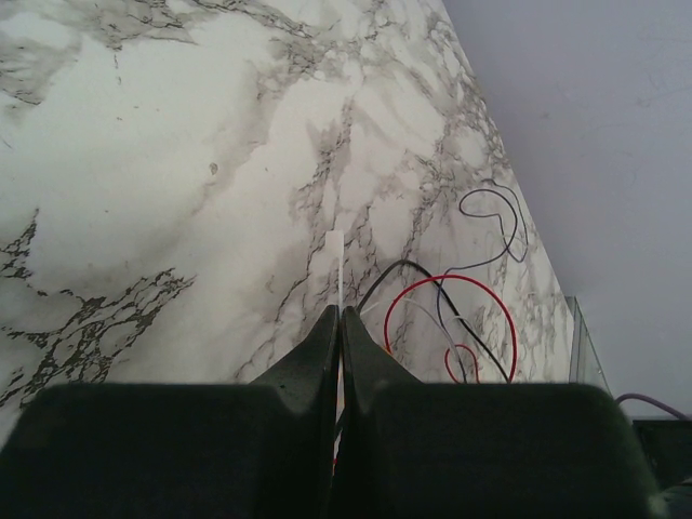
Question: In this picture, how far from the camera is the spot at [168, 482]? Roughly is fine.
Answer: Looks like 29 mm.

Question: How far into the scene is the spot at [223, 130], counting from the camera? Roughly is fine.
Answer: Close to 206 mm.

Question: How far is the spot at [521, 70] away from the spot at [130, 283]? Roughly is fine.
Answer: roughly 658 mm

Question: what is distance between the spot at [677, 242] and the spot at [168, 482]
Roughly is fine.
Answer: Just about 802 mm.

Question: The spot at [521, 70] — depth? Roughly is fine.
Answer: 631 mm, roughly.

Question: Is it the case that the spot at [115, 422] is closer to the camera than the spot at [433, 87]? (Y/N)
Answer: Y.

